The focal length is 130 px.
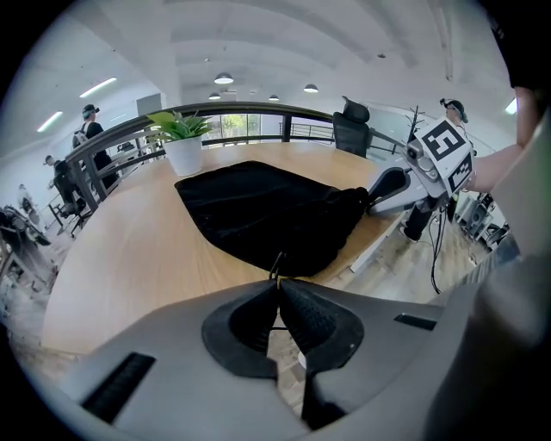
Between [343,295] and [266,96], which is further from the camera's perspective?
[266,96]

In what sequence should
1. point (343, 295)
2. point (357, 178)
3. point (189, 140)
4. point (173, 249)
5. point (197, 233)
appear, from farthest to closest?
point (357, 178)
point (189, 140)
point (197, 233)
point (173, 249)
point (343, 295)

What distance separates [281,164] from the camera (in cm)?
38.9

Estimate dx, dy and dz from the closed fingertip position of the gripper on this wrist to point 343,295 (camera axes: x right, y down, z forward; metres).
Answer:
(0.032, -0.006, -0.044)

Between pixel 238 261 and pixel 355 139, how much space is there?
122.6cm

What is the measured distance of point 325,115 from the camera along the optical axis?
0.91 metres

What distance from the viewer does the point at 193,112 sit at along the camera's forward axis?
535 millimetres

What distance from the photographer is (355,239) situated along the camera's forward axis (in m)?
0.16

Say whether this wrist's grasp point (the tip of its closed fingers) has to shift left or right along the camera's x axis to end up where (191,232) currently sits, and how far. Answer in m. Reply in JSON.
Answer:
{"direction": "left", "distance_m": 0.121}

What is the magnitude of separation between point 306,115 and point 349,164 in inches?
27.19

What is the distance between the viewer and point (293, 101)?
15.054ft

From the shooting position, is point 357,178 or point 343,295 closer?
point 343,295

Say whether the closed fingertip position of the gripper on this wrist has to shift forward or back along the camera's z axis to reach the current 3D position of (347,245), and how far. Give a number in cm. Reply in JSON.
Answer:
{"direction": "forward", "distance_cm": 4.3}

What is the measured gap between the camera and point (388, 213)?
0.17 metres

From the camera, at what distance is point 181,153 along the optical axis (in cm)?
26.2

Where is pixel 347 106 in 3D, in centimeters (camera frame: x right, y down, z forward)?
(53.1, -82.4, 71.7)

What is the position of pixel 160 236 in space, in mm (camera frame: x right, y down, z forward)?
(-161, 27, 145)

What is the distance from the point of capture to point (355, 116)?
77.9 centimetres

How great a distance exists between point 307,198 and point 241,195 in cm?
11.4

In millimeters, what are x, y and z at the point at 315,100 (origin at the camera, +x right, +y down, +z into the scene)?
(1616, -4774, 4121)

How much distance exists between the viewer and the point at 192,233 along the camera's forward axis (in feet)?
0.51

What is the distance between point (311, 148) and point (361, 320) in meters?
0.80

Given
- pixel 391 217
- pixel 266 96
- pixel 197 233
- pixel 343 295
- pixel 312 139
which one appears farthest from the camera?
pixel 266 96

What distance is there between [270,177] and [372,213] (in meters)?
0.21

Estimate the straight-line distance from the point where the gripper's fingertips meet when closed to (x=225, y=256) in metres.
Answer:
0.07

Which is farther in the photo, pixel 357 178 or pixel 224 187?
pixel 357 178

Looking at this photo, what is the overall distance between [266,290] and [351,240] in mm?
132
